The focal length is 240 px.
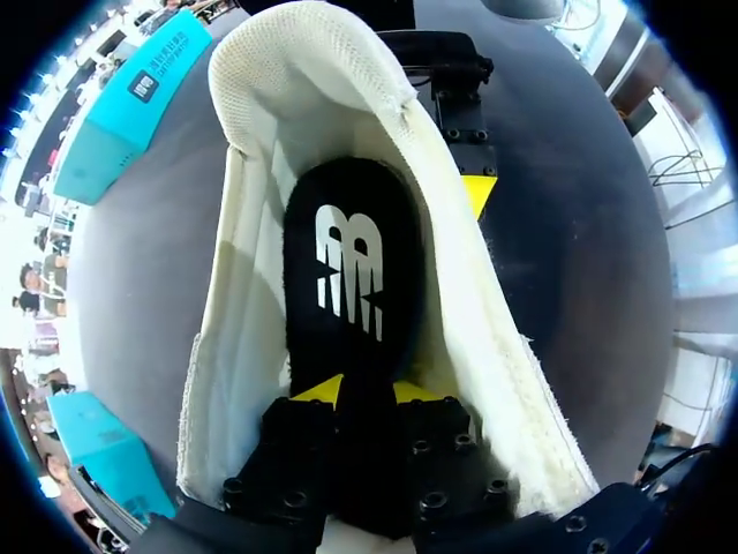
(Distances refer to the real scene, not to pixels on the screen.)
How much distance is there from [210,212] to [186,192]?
0.05 m

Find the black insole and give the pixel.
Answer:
(352, 271)

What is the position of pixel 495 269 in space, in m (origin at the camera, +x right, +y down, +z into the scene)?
(0.076, -0.008, 0.130)

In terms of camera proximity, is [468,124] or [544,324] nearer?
[468,124]

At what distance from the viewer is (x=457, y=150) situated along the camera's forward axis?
0.08 meters

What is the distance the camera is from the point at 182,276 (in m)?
0.17

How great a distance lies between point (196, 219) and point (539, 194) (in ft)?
0.88

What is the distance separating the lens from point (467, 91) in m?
0.07

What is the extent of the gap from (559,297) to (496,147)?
111 millimetres

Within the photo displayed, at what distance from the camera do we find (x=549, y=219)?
126 mm

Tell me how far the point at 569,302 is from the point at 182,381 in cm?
30.9

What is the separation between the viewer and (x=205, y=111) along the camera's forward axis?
18.9cm

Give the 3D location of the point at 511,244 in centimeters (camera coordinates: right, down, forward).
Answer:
(8.8, -2.4, 13.0)

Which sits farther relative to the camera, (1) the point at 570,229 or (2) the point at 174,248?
(2) the point at 174,248

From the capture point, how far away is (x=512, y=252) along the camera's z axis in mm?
129

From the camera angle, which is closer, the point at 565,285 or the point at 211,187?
the point at 565,285

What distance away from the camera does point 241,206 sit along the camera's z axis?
0.198ft

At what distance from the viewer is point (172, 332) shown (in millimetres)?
164
